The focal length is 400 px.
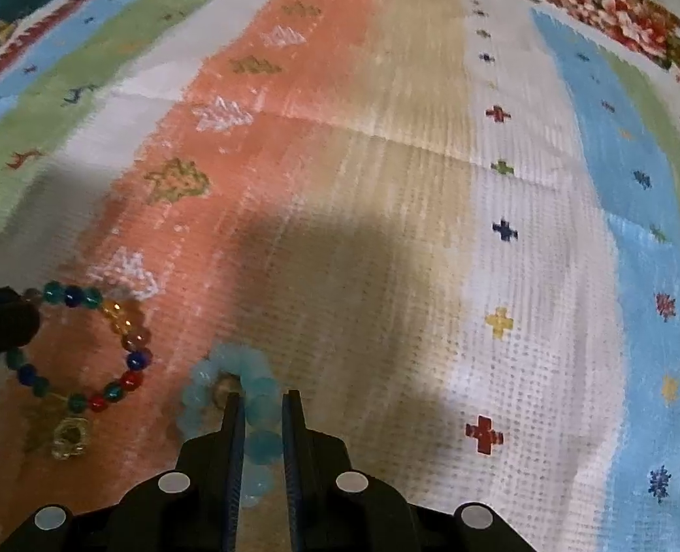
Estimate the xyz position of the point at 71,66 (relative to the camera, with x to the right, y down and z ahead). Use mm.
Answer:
(-251, -219, 293)

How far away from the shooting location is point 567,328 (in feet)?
0.63

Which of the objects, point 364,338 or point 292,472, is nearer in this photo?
point 292,472

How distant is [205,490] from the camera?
0.07 metres

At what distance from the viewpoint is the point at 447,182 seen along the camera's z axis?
236mm

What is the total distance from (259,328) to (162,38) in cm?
31.7

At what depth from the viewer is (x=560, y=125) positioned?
0.947ft

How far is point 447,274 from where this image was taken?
20.3cm

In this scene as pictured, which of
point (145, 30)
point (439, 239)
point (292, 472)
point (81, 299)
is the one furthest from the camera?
point (145, 30)

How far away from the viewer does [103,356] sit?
16.3cm

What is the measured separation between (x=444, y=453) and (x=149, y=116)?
0.28 metres

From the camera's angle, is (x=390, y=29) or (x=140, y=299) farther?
(x=390, y=29)

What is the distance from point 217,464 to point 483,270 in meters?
0.17

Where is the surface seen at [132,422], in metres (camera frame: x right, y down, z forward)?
(-0.089, 0.064, 0.150)

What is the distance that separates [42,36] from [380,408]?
1.859ft

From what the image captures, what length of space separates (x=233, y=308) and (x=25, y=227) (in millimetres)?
153

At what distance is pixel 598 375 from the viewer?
0.18m

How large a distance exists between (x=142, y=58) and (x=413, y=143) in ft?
0.82

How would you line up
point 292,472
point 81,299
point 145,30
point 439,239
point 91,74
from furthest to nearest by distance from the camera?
point 145,30, point 91,74, point 439,239, point 81,299, point 292,472

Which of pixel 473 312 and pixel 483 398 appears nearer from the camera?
pixel 483 398

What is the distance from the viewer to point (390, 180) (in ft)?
0.76

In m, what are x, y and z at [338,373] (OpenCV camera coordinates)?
(0.000, 0.043, 0.172)

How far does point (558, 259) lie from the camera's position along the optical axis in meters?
0.21
